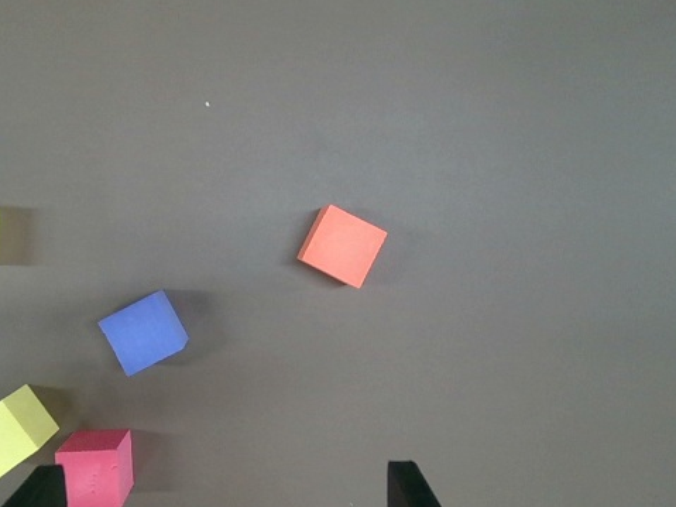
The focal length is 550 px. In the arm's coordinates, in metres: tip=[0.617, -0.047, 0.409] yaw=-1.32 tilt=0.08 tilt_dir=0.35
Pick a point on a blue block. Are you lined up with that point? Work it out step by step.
Blue block: at (144, 333)
Spot straight below the gripper: (252, 314)
Offset right in the image ≈ -0.102 m
Offset up in the image ≈ -0.010 m
Image right, in the arm's axes = (cos(yaw), sin(yaw)) = (cos(-1.32), sin(-1.32)) = (0.248, -0.969)
Image up, in the arm's axes = (-sin(yaw), cos(yaw)) = (0.969, 0.248)
Move = offset right * image right + offset up * image up = -0.102 * (0.248, -0.969) + (-0.010) * (0.969, 0.248) = (-0.035, 0.096) m
Goal = tip + move = (0.617, -0.047) + (-0.035, 0.096) = (0.582, 0.049) m
Distance to move = sqrt((-0.035)^2 + 0.096^2) = 0.102 m
Lined up (within 0.02 m)? 0.102 >= 0.02, so no
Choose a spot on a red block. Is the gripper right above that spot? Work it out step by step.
Red block: at (95, 458)
Spot straight below the gripper: (252, 314)
Offset right in the image ≈ -0.153 m
Offset up in the image ≈ -0.131 m
Image right, in the arm's axes = (cos(yaw), sin(yaw)) = (cos(-1.32), sin(-1.32)) = (0.248, -0.969)
Image up, in the arm's axes = (-sin(yaw), cos(yaw)) = (0.969, 0.248)
Move = offset right * image right + offset up * image up = -0.153 * (0.248, -0.969) + (-0.131) * (0.969, 0.248) = (-0.165, 0.116) m
Goal = tip + move = (0.617, -0.047) + (-0.165, 0.116) = (0.452, 0.069) m
Distance to move = sqrt((-0.165)^2 + 0.116^2) = 0.202 m
Lined up (within 0.02 m)? 0.202 >= 0.02, so no
